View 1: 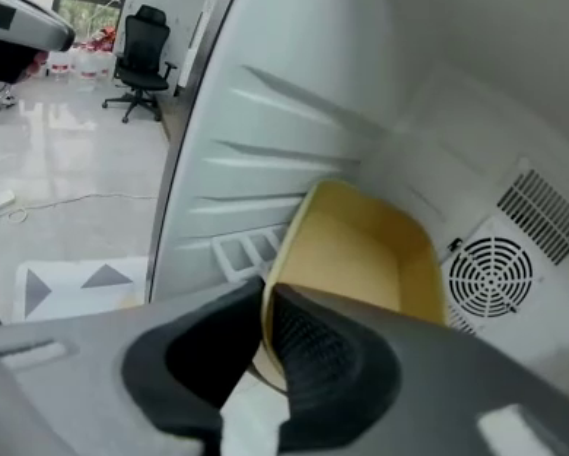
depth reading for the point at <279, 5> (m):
0.06
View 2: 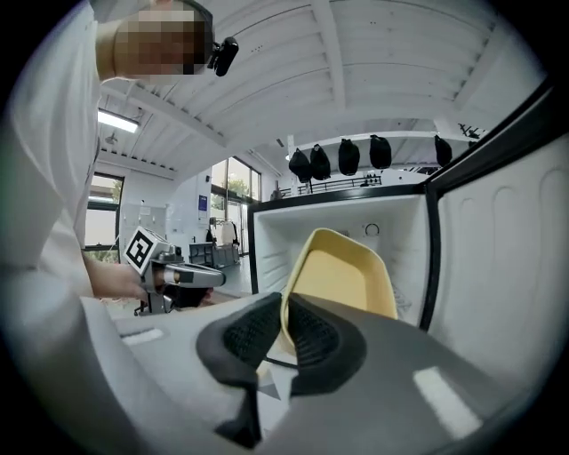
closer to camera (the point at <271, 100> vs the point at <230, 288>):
point at <271, 100>
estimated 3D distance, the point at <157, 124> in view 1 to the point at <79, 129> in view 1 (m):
0.80
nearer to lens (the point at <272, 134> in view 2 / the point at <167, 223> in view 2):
point at <272, 134> in view 2
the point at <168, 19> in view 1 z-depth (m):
1.54
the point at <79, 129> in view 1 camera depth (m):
1.33
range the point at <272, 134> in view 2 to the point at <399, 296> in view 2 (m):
2.25
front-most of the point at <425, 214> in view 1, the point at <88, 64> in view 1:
point at <425, 214> in view 1
